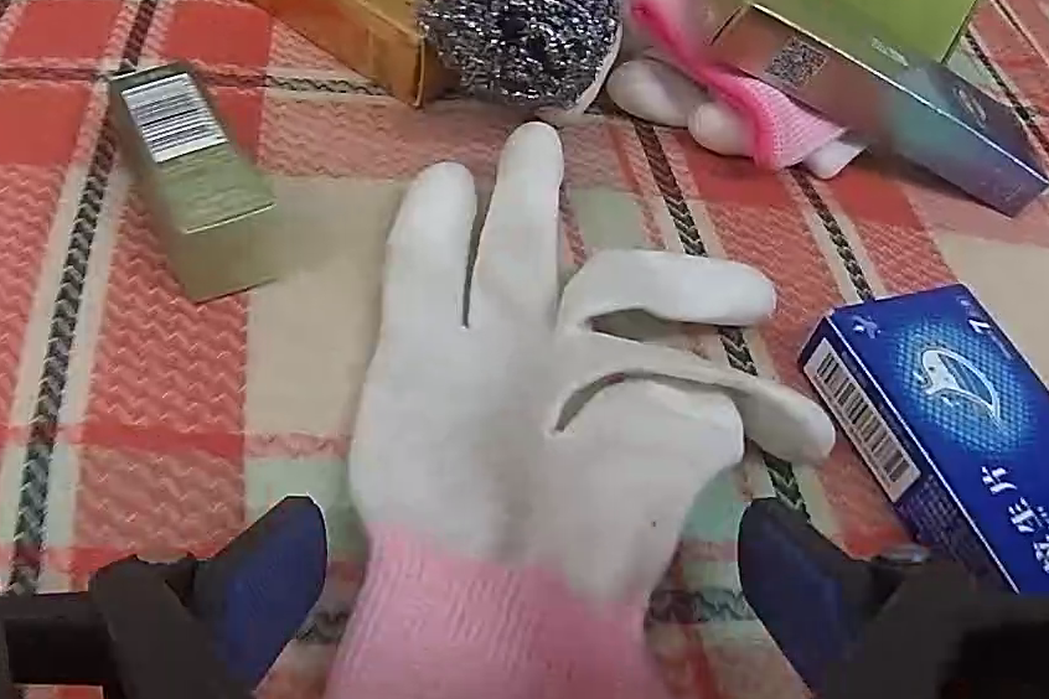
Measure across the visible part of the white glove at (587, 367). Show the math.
Real size ~ 10.3 cm
Endpoints: (384, 300), (830, 448)
Size in the image = sqrt((830 - 384)**2 + (448 - 300)**2) = 470 px
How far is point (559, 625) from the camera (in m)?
0.146
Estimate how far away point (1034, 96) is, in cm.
38.9
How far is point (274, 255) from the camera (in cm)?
20.8
